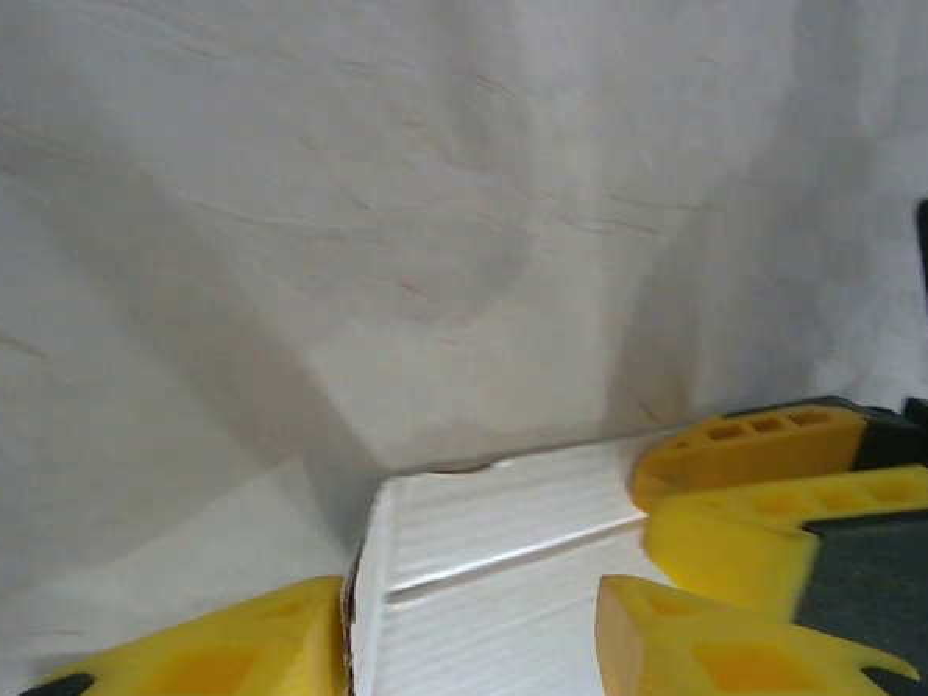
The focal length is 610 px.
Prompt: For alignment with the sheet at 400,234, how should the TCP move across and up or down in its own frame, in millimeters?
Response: It's 13 millimeters left and 46 millimeters up.

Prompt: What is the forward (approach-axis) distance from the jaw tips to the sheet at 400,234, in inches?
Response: 2 inches along the approach axis.

